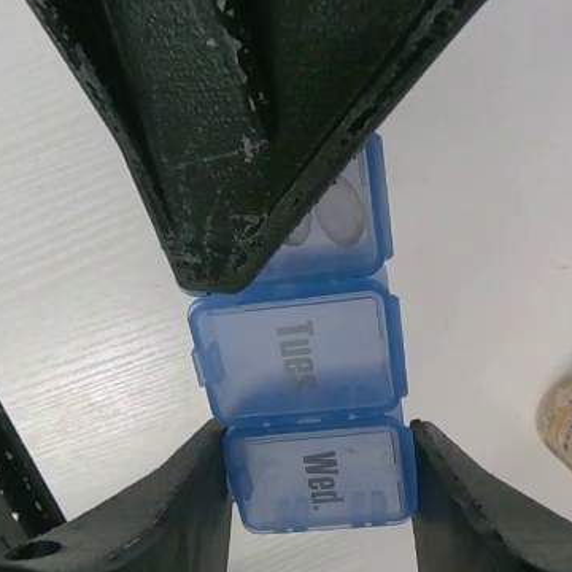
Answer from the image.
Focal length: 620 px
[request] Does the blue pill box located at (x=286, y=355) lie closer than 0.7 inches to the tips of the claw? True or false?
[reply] False.
